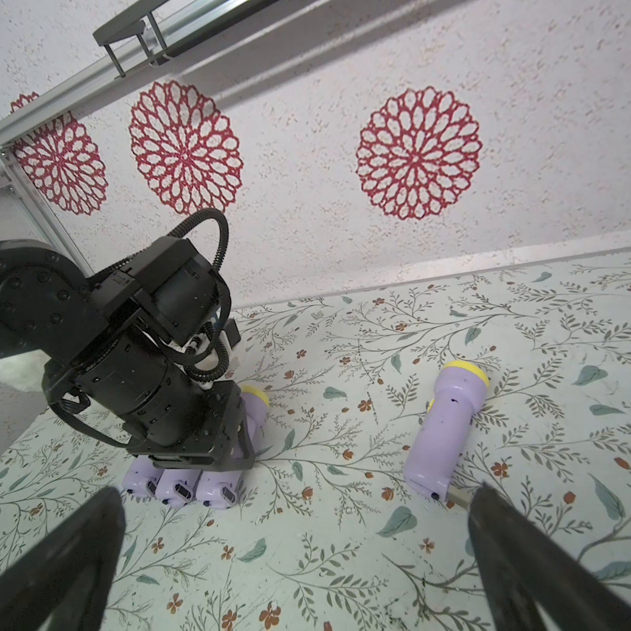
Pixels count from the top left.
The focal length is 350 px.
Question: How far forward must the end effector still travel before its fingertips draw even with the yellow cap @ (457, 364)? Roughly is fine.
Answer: 23 centimeters in the pointing direction.

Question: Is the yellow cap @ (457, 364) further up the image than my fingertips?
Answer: Yes.

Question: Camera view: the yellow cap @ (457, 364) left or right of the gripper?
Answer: The yellow cap @ (457, 364)? right.

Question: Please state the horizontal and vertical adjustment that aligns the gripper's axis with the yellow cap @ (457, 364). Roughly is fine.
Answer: Go 16 centimeters to the right and 11 centimeters down.

